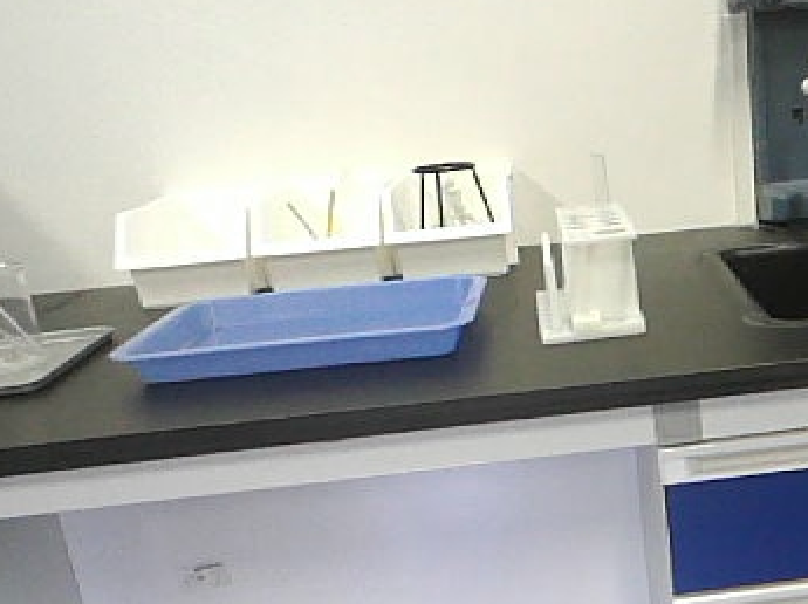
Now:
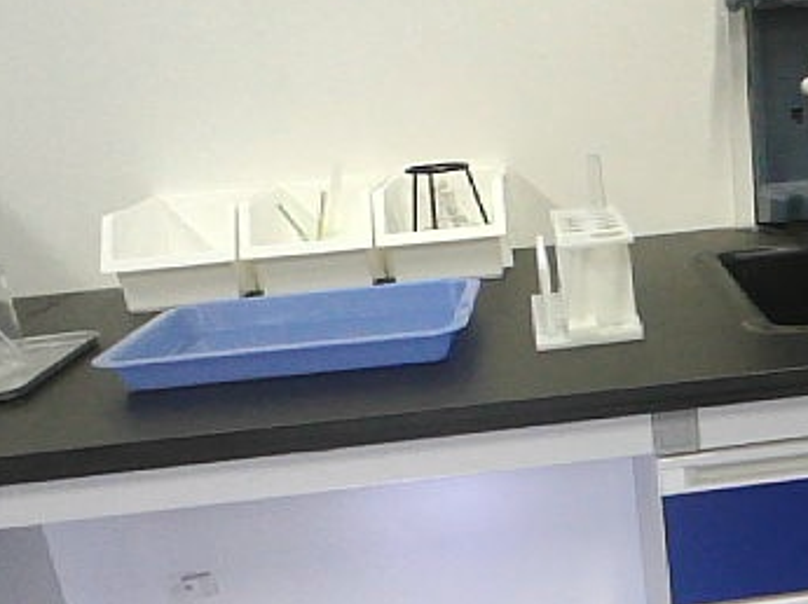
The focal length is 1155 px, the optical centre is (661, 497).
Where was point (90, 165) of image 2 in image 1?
[103, 164]
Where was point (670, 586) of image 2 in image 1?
[672, 573]
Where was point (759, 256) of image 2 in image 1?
[760, 253]
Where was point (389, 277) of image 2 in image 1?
[397, 274]
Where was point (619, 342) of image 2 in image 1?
[622, 337]
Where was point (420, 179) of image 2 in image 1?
[427, 178]
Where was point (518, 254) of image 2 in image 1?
[524, 251]
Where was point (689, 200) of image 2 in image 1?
[692, 198]
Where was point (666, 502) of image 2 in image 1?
[668, 491]
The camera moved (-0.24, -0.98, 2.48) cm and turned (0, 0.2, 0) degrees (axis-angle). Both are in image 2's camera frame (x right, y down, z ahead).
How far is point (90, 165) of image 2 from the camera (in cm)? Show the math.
Match in image 1: (103, 164)
Lens distortion: small
With the camera's turn undone = (103, 164) rotated by (0, -0.2, 0) degrees = (98, 163)
Parallax in x = 98 - 90 = 8 px, too small to triangulate
Depth ≈ 153.2 cm
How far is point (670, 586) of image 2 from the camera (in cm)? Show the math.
Match in image 1: (672, 573)
Lens distortion: small
With the camera's turn undone = (672, 573) rotated by (0, -0.2, 0) degrees = (668, 573)
Parallax in y = 573 - 586 = -13 px
Pixels from centre = 573 - 497 = 76 px
Depth = (focal length × move down - pixels from centre × move ahead) / parallax = (1155 × (-0.98) - 76 × 2.48) / (-13) = (-1131.9 - 188.48) / (-13) = -1320.38 / (-13) = 101.6 cm
